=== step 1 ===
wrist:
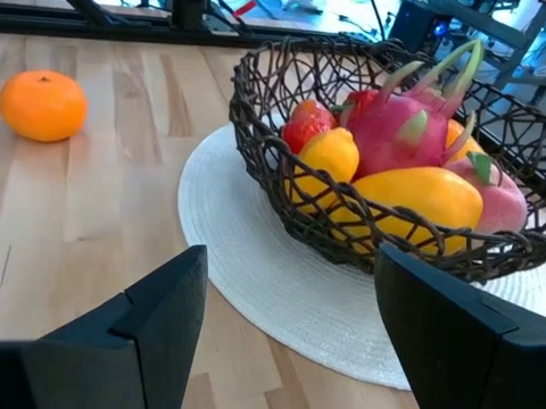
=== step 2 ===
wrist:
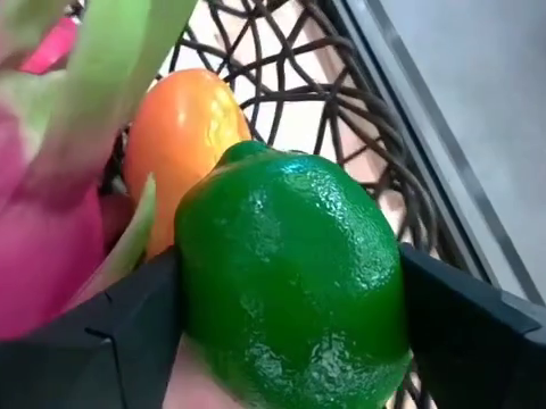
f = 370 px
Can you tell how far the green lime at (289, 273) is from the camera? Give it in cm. 7.9 cm or so.
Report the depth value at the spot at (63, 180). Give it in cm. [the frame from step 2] Depth: 8.5 cm.
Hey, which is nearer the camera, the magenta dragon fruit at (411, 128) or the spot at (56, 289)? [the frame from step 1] The spot at (56, 289), I think.
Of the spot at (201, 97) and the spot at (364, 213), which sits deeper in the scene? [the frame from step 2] The spot at (201, 97) sits farther back.
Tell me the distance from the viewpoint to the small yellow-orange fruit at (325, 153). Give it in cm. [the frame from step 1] Maybe 27.5 cm.
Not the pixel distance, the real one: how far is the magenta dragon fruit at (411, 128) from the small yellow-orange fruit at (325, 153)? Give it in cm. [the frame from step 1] My estimate is 8.2 cm.
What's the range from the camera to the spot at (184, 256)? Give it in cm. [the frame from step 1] About 9.8 cm from the camera.
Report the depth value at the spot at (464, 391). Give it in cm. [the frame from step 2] 8.0 cm, roughly.
